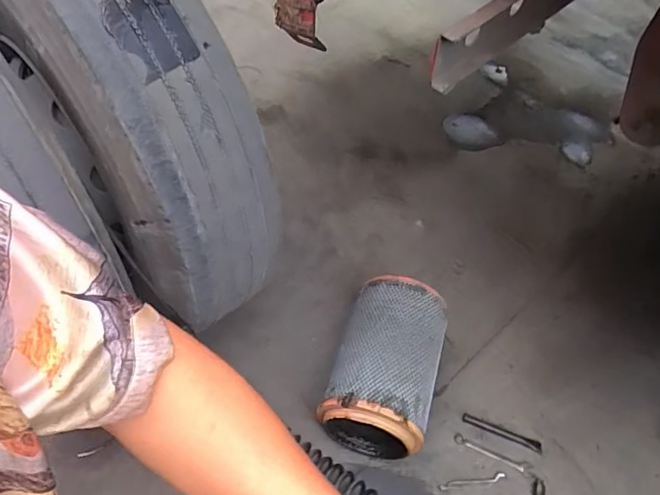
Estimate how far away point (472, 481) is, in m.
1.31
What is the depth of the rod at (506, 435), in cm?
140.5
